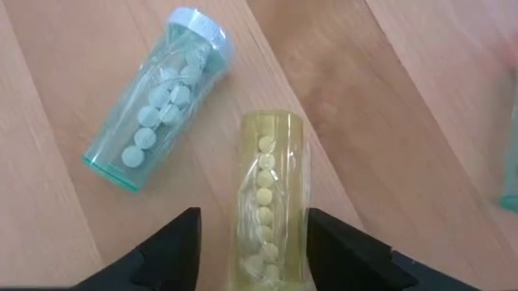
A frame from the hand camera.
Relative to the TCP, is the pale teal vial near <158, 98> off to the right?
no

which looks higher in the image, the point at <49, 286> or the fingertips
the fingertips

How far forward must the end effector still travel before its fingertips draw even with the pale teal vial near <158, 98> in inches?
0.4

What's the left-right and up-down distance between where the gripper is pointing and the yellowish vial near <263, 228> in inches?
0.1 right and 0.1 down

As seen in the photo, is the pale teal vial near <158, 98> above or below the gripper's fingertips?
above

